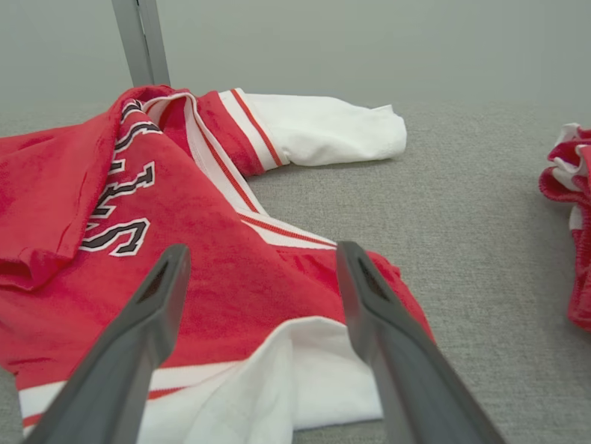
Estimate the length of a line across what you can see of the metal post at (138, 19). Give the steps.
Physical size ≈ 7.4 cm
Endpoints: (116, 23), (158, 16)
Apparent size = √((158 - 116)² + (23 - 16)²) = 43 px
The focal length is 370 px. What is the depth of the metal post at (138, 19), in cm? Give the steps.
Distance from the camera = focal length × physical size / apparent size = 370 × 7.4 / 43 = 63.7 cm
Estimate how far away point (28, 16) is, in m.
0.627
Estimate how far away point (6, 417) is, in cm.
14.8
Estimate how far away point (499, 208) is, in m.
0.230
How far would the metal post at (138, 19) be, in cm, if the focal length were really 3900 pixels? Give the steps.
Distance from the camera = focal length × physical size / apparent size = 3900 × 7.4 / 43 = 671.2 cm
